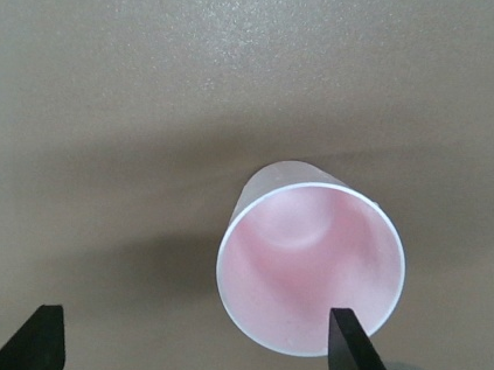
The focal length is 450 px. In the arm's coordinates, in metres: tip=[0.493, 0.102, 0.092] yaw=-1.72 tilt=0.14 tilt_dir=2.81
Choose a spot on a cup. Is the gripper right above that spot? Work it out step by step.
Cup: at (310, 248)
Spot straight below the gripper: (213, 215)
Gap right in the picture ≈ 0.055 m
Gap up in the picture ≈ -0.016 m
Picture right, in the arm's axes = (cos(yaw), sin(yaw)) = (cos(-1.72), sin(-1.72)) = (-0.149, -0.989)
Picture up, in the arm's axes = (-sin(yaw), cos(yaw)) = (0.989, -0.149)
Move = gap right × picture right + gap up × picture up = 0.055 × (-0.149, -0.989) + (-0.016) × (0.989, -0.149) = (-0.024, -0.052) m
Target = tip + move = (0.493, 0.102) + (-0.024, -0.052) = (0.469, 0.050) m
Length of the move = √((-0.024)² + (-0.052)²) = 0.057 m
Lined up (within 0.02 m)? 0.057 ≥ 0.02, so no
